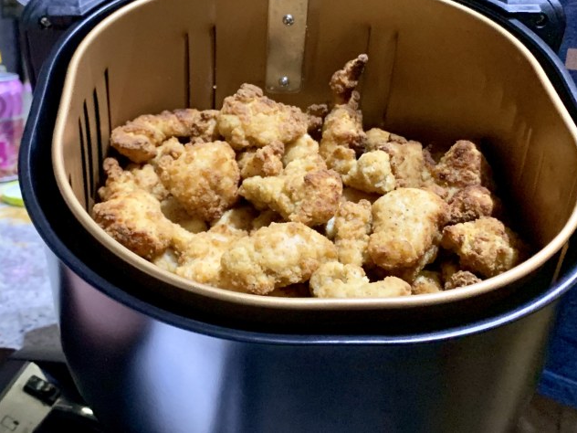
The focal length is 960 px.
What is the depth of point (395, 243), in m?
0.52
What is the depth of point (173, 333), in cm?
43.0
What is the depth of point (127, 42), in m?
0.59
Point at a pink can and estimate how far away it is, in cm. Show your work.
Location: (5, 118)
Opposite edges: (0, 71), (11, 179)
Size in the image = √((11 - 0)² + (179 - 71)²) = 109 px
True size ≈ 11.2 cm
Depth = focal length · true size / size in the image = 960 · 11.2 / 109 = 98.6 cm
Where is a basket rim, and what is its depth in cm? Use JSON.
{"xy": [318, 303], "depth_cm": 41.9}
